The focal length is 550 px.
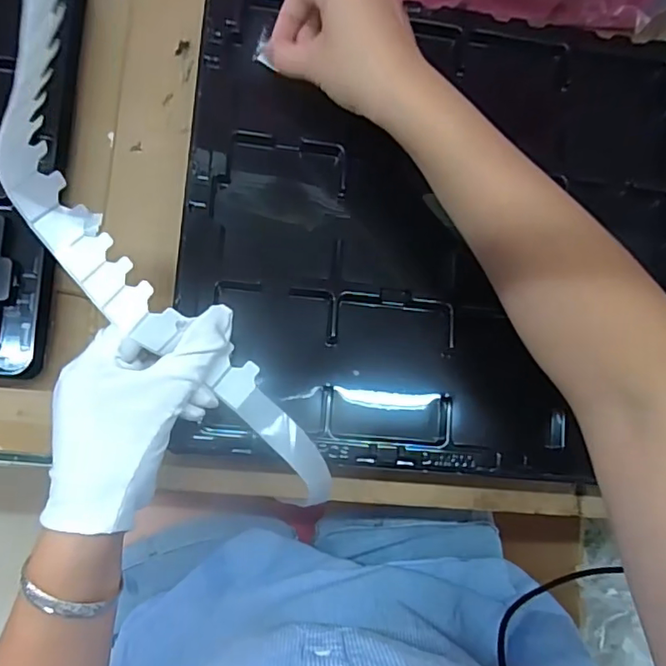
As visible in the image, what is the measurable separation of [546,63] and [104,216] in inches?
14.24

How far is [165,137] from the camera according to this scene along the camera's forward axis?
1.464 ft

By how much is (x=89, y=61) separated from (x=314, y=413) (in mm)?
339

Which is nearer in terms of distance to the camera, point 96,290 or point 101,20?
point 96,290

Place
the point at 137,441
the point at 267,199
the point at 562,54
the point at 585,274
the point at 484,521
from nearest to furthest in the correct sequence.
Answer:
the point at 137,441 < the point at 585,274 < the point at 267,199 < the point at 562,54 < the point at 484,521

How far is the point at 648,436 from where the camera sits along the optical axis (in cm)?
27.7

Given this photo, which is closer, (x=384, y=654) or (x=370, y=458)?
(x=384, y=654)

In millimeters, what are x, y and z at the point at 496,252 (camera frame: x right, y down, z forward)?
(97, -46, 342)

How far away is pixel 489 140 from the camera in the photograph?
33.5 centimetres

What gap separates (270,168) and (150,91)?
5.39 inches

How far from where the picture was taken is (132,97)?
45.2 cm

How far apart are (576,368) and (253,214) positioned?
9.19 inches

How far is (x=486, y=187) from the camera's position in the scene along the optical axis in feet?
1.11

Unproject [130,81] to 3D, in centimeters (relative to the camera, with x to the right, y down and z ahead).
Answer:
(-16.3, -19.8, 45.6)

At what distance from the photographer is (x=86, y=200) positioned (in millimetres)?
430

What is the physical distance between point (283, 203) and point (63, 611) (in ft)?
0.97

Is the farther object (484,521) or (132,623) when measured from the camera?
(484,521)

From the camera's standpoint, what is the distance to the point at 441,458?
1.193 ft

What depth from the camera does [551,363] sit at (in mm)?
329

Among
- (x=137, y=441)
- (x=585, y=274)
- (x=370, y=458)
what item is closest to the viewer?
(x=137, y=441)

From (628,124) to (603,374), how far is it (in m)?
0.25

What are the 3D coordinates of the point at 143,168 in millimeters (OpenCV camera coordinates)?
(-149, -126, 439)

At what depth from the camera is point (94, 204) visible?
0.43 m
